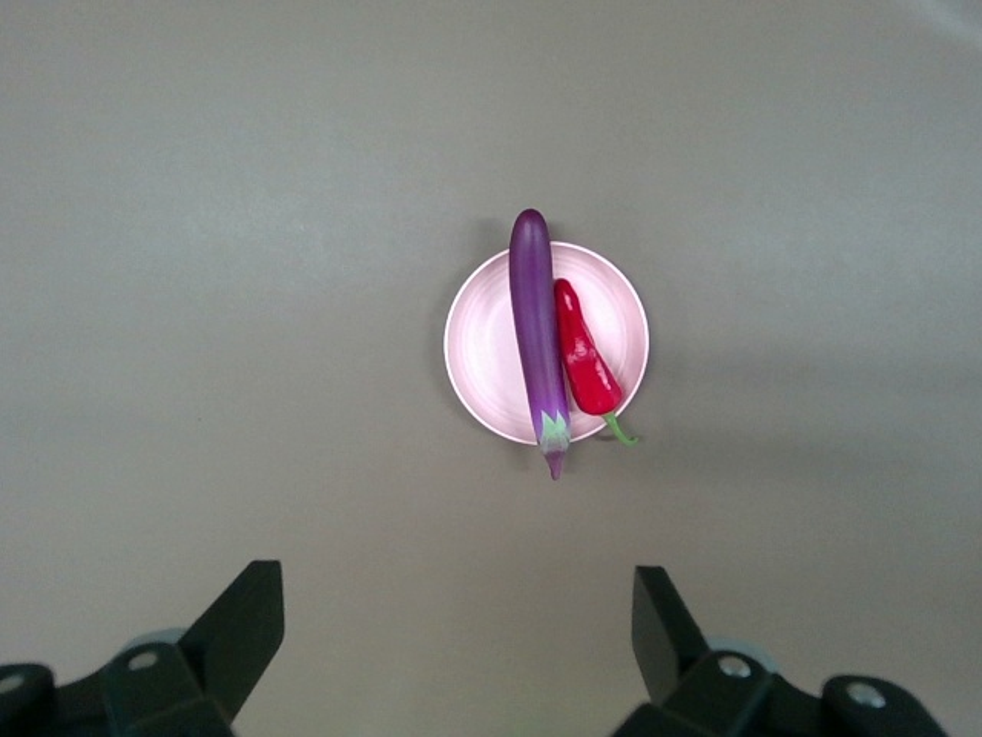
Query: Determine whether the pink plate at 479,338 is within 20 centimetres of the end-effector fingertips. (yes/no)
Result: no
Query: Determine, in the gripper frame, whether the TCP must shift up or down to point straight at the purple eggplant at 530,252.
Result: up
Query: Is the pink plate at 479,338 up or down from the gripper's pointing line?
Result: up
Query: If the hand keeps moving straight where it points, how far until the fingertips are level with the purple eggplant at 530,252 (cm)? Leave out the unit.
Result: 37.5
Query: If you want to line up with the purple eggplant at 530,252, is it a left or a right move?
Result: right
